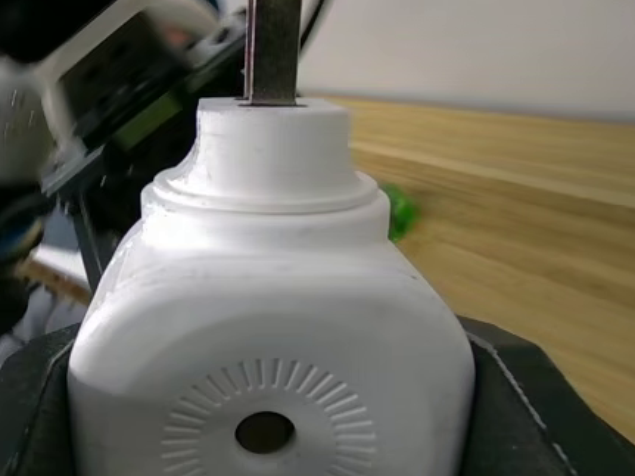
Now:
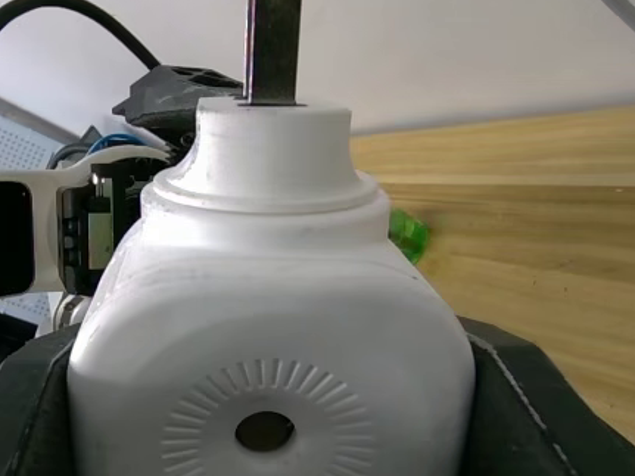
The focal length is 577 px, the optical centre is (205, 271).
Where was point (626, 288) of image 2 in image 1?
[610, 307]
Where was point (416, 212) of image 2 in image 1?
[406, 190]
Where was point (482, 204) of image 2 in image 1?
[477, 195]
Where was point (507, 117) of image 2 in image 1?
[518, 113]
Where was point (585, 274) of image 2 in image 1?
[571, 286]
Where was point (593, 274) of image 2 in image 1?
[579, 287]
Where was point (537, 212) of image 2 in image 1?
[533, 215]
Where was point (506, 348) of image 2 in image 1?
on the gripper
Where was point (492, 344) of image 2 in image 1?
on the gripper
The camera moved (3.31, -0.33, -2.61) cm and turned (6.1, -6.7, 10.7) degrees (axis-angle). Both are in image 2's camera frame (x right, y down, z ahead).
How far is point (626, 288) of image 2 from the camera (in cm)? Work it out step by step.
In image 1: (610, 307)
Lens distortion: too large to triangulate
Depth ≈ 31.9 cm
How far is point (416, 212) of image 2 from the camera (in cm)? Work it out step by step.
In image 1: (406, 190)
Lens distortion: small
With the camera's turn undone = (406, 190) rotated by (-6.1, 6.7, -10.7) degrees = (468, 206)
Disparity in x = 468 − 416 = 52 px
Pixels from centre = 468 − 205 = 263 px
Depth = (focal length × move right − pixels from centre × move ahead) / disparity = (577 × 3.31 − 263 × (-2.61)) / 52 = (1909.87 − (-686.43)) / 52 = 2596.3 / 52 = 49.9 cm
